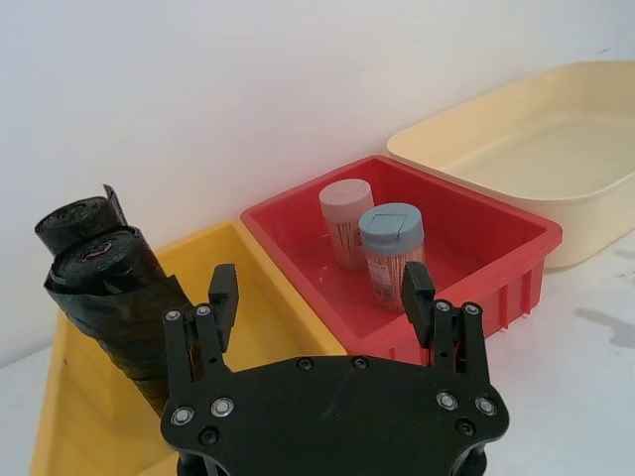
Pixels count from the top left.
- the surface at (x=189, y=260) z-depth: 413 mm
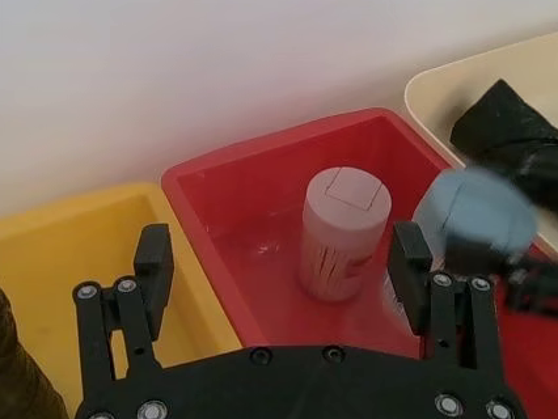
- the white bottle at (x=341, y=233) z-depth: 298 mm
